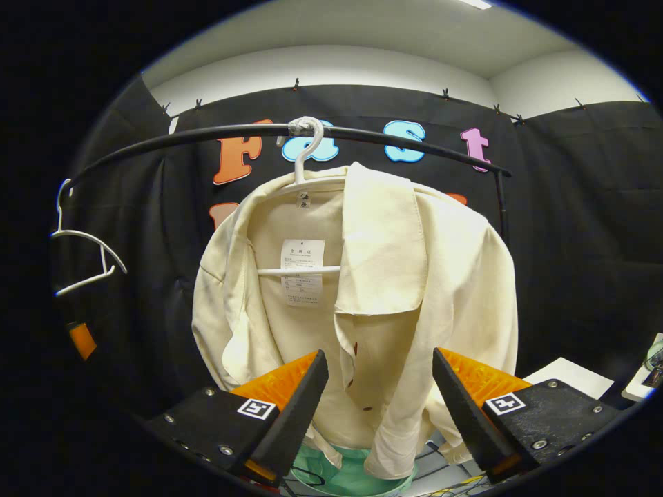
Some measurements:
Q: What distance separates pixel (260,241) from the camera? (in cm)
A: roughly 27.1 cm
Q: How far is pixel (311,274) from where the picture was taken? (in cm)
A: roughly 25.1 cm
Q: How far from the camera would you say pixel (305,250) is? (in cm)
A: roughly 25.5 cm
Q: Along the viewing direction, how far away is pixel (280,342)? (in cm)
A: roughly 27.8 cm
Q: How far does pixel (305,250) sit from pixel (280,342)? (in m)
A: roughly 0.151 m
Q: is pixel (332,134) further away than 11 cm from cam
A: yes
